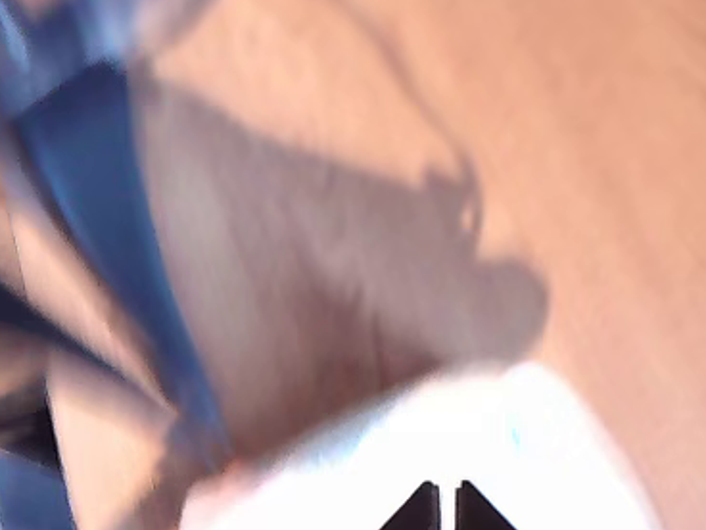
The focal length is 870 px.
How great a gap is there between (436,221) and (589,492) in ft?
0.358

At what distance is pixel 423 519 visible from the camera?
0.111m

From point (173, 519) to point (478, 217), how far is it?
0.148 metres

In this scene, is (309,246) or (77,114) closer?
(77,114)

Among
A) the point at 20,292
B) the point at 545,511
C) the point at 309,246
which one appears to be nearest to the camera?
the point at 20,292

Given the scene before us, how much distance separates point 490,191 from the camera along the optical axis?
316 millimetres

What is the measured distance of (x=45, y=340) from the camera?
0.169 meters

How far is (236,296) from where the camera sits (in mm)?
316

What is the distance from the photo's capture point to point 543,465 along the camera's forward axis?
0.923 feet

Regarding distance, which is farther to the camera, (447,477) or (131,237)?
(447,477)

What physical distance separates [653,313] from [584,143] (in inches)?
2.70

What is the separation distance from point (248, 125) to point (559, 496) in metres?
0.177

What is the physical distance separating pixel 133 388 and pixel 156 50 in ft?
0.669

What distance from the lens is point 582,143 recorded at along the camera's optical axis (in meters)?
0.317

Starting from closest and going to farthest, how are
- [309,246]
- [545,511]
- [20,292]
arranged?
[20,292], [545,511], [309,246]

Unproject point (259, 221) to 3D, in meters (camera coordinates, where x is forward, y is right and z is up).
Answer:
(0.324, -0.034, 0.016)

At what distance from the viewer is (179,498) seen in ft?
0.969

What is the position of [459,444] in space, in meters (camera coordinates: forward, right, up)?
(0.286, 0.036, -0.060)

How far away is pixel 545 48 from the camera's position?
33.0cm

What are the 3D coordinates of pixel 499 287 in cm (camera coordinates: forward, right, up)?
(30.4, 5.2, -0.8)

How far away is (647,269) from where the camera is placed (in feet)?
0.978

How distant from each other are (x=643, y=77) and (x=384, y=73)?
97 mm

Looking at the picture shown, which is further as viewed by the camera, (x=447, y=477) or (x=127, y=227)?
(x=447, y=477)
